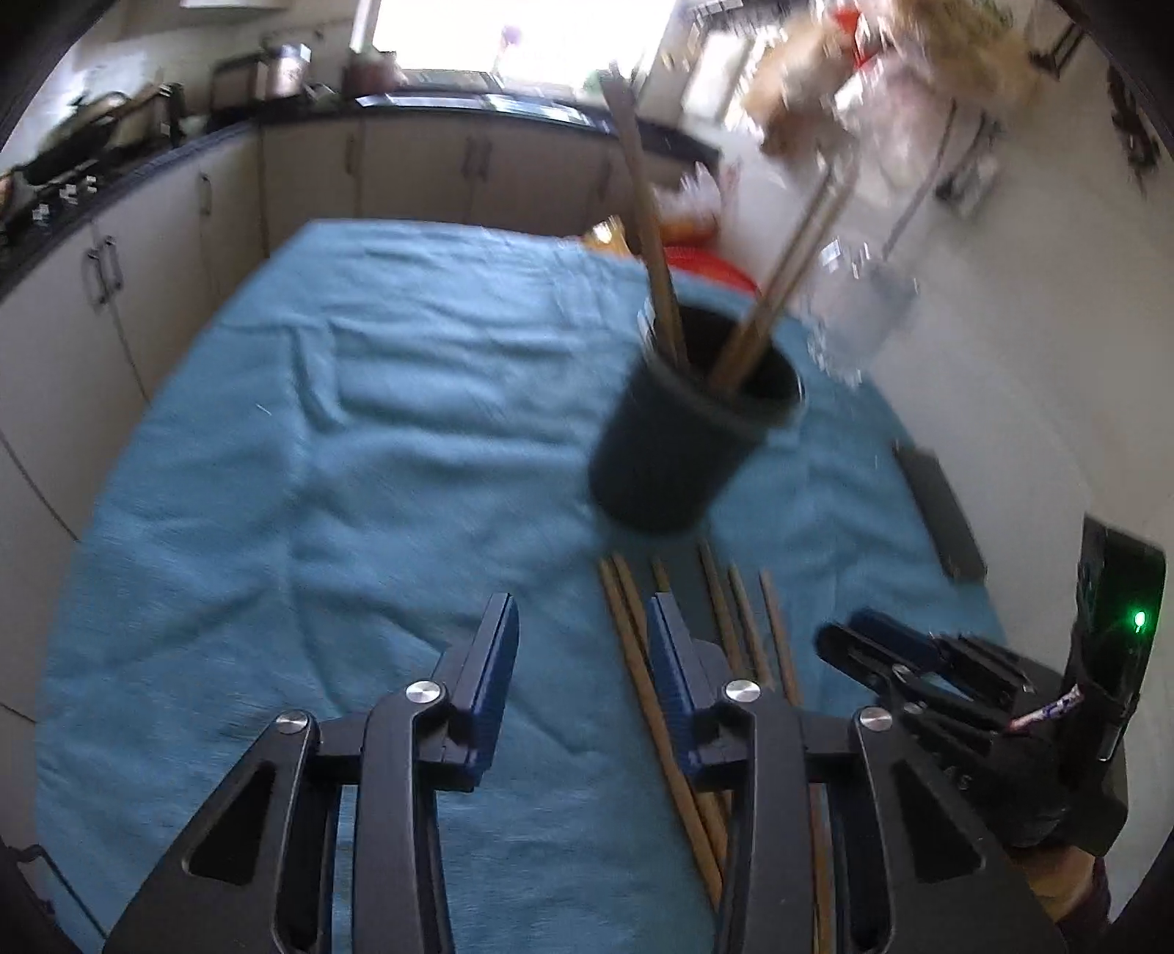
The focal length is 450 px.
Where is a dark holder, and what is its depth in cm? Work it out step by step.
Location: (670, 445)
Opposite edges: (630, 375), (736, 471)
Size in the image = sqrt((736 - 630)^2 + (471 - 375)^2) = 143 px
Actual size ≈ 6.6 cm
Depth = focal length * actual size / size in the image = 450 * 6.6 / 143 = 20.8 cm
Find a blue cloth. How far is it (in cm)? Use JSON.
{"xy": [365, 455], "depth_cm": 22.1}
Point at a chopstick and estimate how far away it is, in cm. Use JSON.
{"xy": [670, 339], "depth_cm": 19.0}
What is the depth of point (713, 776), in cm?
6.5
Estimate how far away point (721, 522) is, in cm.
26.5
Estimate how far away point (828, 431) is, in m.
0.37
